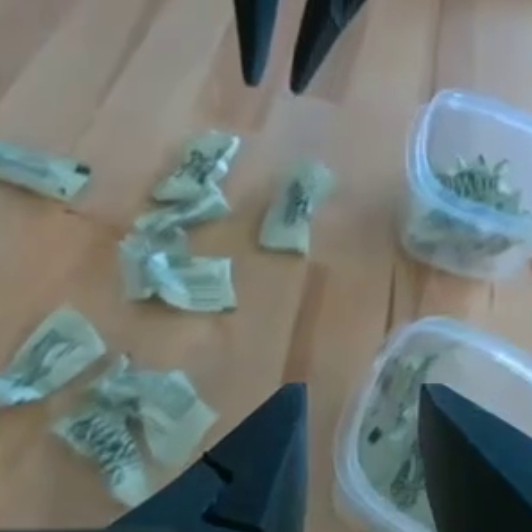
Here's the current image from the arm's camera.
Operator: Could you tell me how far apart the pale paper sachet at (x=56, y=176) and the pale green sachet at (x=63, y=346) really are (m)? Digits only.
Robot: 0.092
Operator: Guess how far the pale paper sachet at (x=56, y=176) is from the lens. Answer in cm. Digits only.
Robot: 27.6
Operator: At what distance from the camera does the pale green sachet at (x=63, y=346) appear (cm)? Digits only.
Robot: 23.4
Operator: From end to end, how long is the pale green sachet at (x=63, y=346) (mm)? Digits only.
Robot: 45
